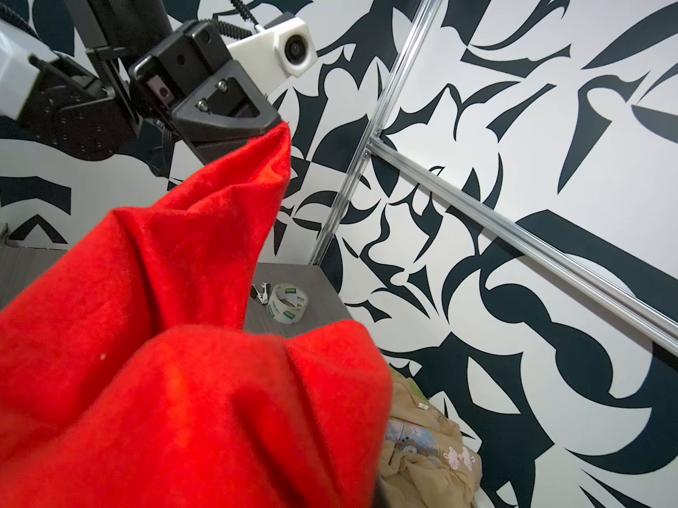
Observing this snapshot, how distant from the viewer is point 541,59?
1.687ft

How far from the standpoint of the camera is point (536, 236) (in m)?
0.502

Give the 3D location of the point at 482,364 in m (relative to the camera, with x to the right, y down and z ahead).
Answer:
(0.285, 0.206, 0.564)

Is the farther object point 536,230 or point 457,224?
point 457,224

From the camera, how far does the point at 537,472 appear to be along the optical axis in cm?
48.0

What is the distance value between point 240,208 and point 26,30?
12.70 inches

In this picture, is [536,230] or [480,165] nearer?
[536,230]

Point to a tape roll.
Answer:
(288, 303)

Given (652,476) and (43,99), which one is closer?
(43,99)

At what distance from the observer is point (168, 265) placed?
127 mm

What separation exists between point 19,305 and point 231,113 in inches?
7.35

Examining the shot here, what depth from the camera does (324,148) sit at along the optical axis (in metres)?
0.799

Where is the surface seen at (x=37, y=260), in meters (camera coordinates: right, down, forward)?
(-0.561, 0.012, 0.523)

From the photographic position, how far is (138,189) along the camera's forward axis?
640mm

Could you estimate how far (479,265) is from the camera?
0.581m

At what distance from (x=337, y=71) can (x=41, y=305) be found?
0.764 meters

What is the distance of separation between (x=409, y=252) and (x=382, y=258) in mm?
92

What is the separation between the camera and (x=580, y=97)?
46.7 cm
